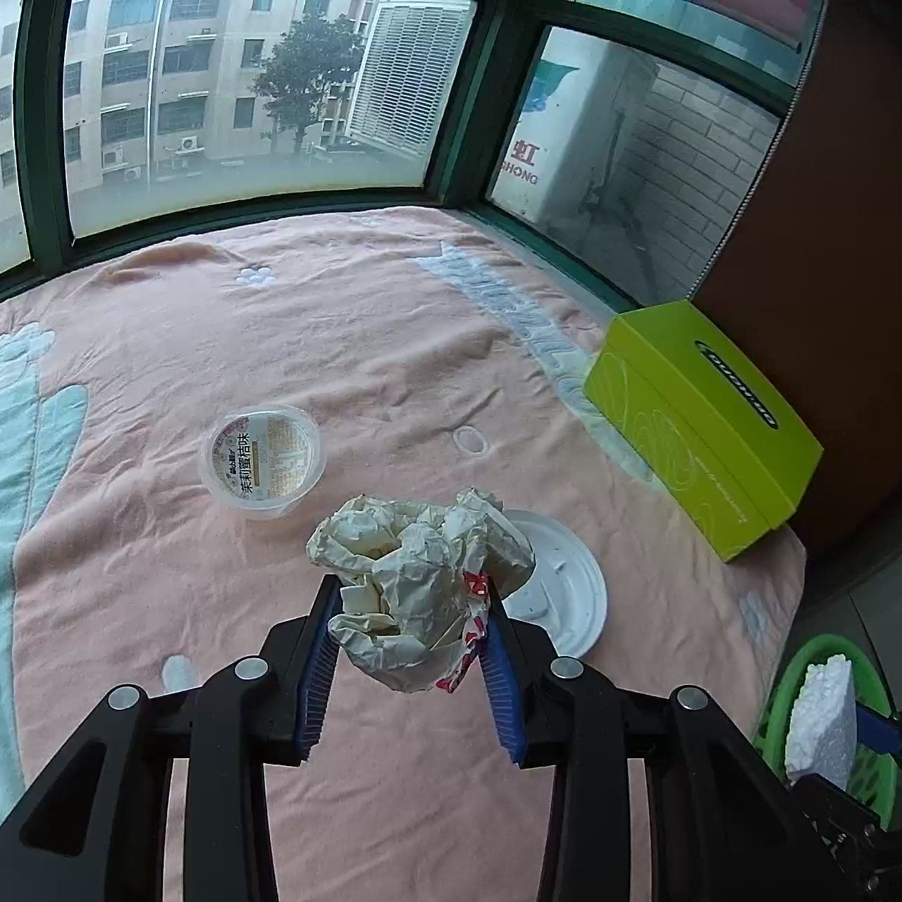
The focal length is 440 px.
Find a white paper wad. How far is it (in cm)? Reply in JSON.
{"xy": [411, 624], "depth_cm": 9.3}
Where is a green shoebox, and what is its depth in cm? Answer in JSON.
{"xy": [669, 380], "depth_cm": 28.1}
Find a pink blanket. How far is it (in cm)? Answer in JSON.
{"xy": [411, 812], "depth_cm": 15.6}
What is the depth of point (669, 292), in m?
0.899
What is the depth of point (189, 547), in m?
0.212
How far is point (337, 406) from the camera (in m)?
0.292
